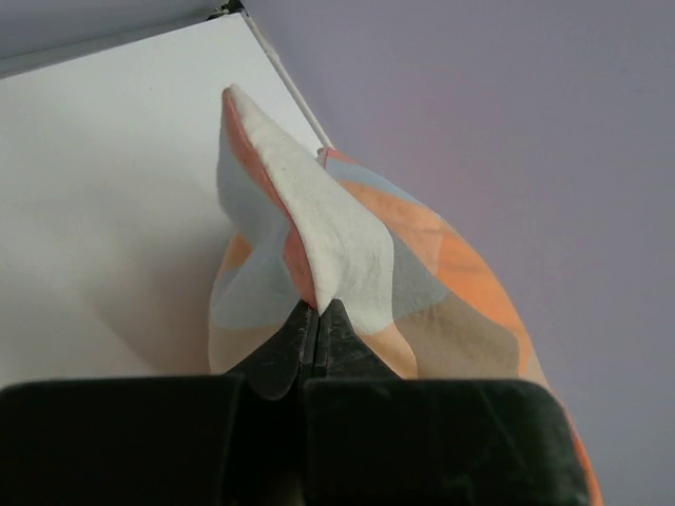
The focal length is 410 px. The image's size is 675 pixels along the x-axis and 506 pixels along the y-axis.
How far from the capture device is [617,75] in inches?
16.77

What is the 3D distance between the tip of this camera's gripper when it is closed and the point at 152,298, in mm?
193

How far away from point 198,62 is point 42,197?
0.218 meters

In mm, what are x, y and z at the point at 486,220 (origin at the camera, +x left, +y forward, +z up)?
(-206, 580, 54)

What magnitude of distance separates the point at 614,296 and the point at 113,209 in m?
0.635

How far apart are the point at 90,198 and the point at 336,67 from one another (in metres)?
0.354

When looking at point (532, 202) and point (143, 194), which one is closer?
point (143, 194)

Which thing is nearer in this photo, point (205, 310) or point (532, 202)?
point (205, 310)

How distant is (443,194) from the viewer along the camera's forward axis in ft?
1.897

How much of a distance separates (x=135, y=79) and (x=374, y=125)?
0.304 meters

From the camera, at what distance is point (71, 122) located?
28.3 cm

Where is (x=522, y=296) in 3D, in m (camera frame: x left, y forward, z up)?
(-0.283, 0.639, -0.059)

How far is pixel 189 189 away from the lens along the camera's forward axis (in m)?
0.347

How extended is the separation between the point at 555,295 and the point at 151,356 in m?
0.566

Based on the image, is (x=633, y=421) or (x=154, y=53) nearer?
(x=154, y=53)

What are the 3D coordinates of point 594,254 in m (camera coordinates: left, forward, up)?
(-0.346, 0.557, 0.006)

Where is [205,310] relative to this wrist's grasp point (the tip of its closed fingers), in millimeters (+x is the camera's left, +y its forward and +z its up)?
(101, 175, -24)

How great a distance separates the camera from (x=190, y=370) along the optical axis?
300mm

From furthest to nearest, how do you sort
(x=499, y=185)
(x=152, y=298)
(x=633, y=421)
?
(x=633, y=421) → (x=499, y=185) → (x=152, y=298)

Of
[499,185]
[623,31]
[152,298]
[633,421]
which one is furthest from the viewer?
[633,421]

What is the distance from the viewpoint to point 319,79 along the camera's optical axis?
53.5 centimetres

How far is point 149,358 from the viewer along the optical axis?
10.95 inches

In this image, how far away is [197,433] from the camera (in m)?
0.033

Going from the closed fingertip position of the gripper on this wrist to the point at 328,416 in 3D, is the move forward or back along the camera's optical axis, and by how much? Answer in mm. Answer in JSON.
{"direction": "back", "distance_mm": 116}

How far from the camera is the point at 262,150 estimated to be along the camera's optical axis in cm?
14.4

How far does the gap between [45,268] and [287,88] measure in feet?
1.244

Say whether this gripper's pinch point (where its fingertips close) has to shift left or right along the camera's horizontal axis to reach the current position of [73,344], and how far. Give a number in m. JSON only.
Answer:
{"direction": "left", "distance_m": 0.154}
